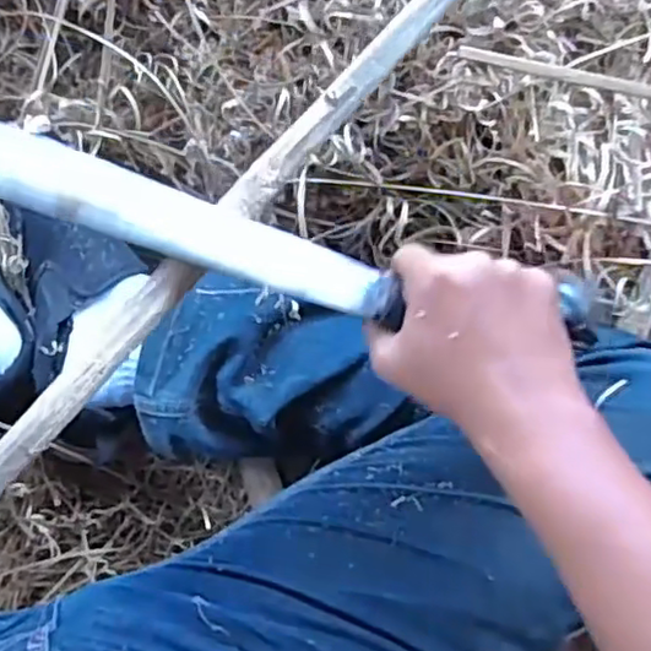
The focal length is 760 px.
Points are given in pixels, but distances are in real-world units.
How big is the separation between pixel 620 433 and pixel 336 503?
18.4cm

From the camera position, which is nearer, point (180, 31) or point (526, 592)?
point (526, 592)

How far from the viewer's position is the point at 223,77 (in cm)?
54.7

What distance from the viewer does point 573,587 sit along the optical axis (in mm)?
369

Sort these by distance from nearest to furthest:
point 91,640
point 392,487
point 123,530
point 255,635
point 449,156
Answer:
1. point 91,640
2. point 255,635
3. point 392,487
4. point 449,156
5. point 123,530

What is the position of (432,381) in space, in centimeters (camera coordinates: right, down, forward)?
(5.2, 2.7, 40.2)

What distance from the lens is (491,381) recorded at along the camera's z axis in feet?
1.270

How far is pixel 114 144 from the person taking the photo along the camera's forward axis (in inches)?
22.37

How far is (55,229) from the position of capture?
529 mm

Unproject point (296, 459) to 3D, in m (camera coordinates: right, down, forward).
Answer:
(-0.026, 0.105, 0.634)

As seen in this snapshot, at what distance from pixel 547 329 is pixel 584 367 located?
13.8cm

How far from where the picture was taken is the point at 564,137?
21.84 inches

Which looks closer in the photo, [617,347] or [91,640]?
[91,640]

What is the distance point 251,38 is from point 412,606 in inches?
15.58

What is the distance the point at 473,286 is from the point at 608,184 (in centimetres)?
22.7

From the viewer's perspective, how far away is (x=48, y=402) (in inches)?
15.28

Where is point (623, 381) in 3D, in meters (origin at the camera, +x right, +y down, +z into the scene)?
(0.186, 0.032, 0.520)

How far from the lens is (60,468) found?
1.992 ft

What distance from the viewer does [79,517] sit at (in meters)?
0.589

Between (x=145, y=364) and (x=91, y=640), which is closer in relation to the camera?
(x=91, y=640)

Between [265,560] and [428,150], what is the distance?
30.5 cm

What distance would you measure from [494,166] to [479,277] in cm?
20.1

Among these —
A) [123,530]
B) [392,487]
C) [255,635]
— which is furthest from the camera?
[123,530]
